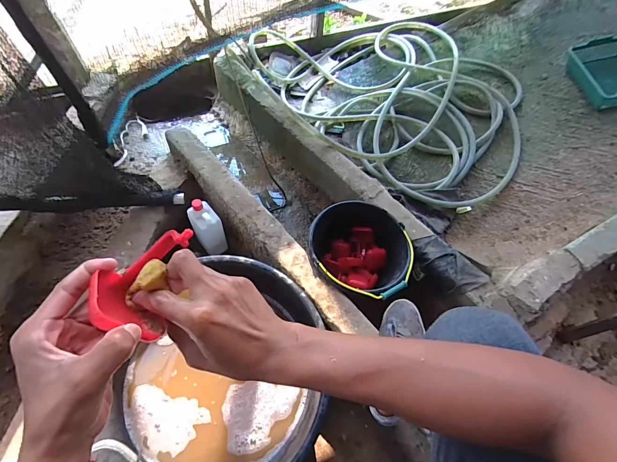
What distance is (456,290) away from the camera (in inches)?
34.34

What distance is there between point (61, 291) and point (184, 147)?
86.4cm

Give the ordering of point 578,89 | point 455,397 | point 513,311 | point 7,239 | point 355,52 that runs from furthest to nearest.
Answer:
point 355,52
point 578,89
point 7,239
point 513,311
point 455,397

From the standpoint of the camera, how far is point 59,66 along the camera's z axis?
988 mm

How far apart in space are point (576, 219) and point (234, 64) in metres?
1.31

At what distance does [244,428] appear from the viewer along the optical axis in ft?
2.60

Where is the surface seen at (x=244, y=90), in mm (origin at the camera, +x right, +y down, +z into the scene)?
(-236, -518, 1221)

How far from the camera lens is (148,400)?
0.81 meters

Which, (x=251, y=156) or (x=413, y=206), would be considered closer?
(x=413, y=206)

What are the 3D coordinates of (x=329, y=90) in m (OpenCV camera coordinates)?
(0.097, -0.656, 1.537)

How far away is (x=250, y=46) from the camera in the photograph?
1.41m

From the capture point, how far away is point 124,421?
779 mm

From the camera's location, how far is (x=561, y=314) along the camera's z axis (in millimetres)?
845

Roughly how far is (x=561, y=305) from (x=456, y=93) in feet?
2.99

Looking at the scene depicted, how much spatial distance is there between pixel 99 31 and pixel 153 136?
35.17 inches

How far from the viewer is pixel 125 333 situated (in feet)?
0.79

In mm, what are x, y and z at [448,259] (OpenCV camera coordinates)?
(383, 77, 903)

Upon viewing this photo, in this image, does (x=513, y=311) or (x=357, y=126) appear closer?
(x=513, y=311)

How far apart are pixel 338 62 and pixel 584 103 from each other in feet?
3.39

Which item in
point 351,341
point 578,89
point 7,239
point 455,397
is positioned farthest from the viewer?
point 578,89

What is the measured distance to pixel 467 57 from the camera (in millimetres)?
1456

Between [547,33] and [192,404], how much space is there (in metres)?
1.94

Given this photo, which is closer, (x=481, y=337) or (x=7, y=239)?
(x=481, y=337)
